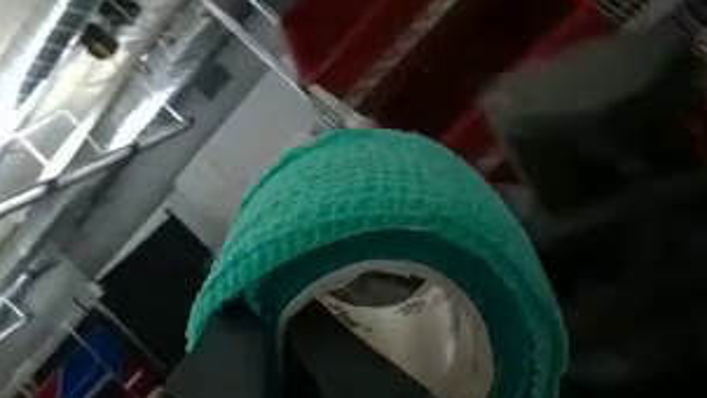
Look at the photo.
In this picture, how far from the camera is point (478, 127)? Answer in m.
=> 1.839 m, roughly.
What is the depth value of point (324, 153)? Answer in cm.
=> Roughly 12.0 cm from the viewpoint.
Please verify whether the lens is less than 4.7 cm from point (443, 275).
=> No
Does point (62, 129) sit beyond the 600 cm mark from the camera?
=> No
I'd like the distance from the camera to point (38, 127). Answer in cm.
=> Roughly 499.5 cm.
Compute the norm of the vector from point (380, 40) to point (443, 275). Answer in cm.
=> I get 178.9 cm.
